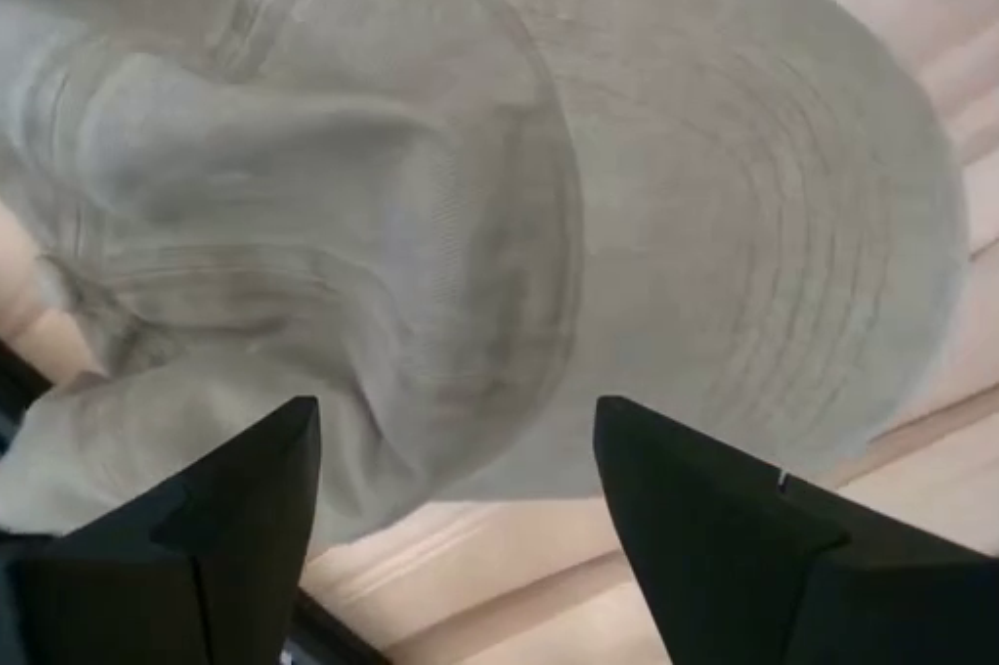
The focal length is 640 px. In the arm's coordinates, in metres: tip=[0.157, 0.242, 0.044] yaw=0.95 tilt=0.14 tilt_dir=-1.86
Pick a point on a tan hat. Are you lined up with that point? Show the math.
Tan hat: pixel (454, 194)
Going straight down, the gripper lands at: (466, 409)
Gap right in the picture ≈ -0.004 m
Gap up in the picture ≈ 0.039 m
Picture right, in the arm's axes = (cos(yaw), sin(yaw)) = (cos(0.95), sin(0.95)) = (0.582, 0.813)
Picture up, in the arm's axes = (-sin(yaw), cos(yaw)) = (-0.813, 0.582)
Move = gap right × picture right + gap up × picture up = -0.004 × (0.582, 0.813) + 0.039 × (-0.813, 0.582) = (-0.034, 0.019) m
Target = tip + move = (0.157, 0.242) + (-0.034, 0.019) = (0.123, 0.261) m
Distance to move = √((-0.034)² + 0.019²) = 0.039 m
Lined up (within 0.02 m)? 0.039 ≥ 0.02, so no
